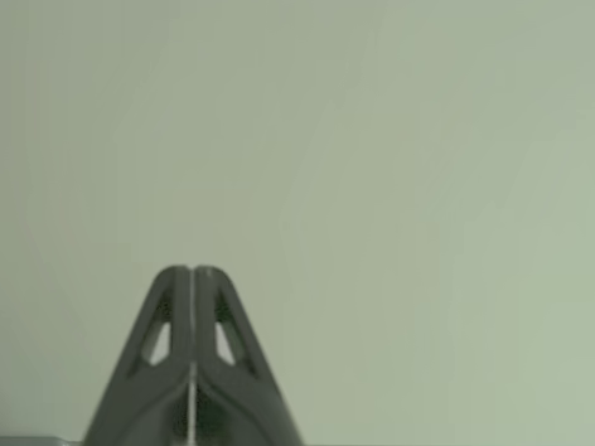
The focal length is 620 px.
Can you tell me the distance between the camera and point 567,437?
882 mm

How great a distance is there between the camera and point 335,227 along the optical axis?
0.704m

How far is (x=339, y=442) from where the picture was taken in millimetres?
882

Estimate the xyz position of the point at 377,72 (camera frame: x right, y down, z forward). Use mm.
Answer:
(74, -144, 617)

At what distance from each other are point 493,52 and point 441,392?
1.452 ft

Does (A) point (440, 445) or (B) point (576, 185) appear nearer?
(B) point (576, 185)

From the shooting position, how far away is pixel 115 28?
1.880 feet

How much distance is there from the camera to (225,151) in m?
0.648

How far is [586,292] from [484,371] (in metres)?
0.155

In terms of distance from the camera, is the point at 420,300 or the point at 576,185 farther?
the point at 420,300

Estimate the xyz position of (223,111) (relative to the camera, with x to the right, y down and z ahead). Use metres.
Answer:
(-0.074, -0.114, 0.625)

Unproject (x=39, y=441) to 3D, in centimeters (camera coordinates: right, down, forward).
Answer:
(-37.8, 32.7, 84.4)

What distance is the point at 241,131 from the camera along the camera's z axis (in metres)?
0.638

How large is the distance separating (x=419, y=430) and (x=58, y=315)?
514 mm

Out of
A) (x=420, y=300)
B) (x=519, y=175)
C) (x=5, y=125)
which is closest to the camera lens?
(x=5, y=125)

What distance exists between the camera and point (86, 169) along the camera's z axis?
64.2 cm

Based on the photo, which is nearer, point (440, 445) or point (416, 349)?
point (416, 349)

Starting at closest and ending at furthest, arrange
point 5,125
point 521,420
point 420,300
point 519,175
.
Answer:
point 5,125 < point 519,175 < point 420,300 < point 521,420

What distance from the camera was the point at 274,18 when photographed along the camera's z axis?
1.920 feet

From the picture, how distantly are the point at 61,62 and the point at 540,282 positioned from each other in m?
0.571

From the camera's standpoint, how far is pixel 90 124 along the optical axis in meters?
0.617

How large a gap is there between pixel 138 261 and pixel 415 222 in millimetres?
315

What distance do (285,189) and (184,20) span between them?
206mm
